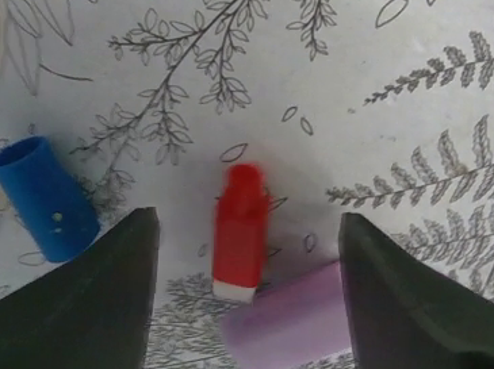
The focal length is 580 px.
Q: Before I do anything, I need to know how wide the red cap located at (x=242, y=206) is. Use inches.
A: 0.5 in
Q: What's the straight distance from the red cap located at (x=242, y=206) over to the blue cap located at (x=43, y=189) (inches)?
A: 1.9 in
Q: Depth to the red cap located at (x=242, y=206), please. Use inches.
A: 5.7 in
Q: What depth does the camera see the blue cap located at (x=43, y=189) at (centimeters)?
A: 14.4 cm
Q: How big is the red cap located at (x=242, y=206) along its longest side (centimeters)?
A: 3.2 cm
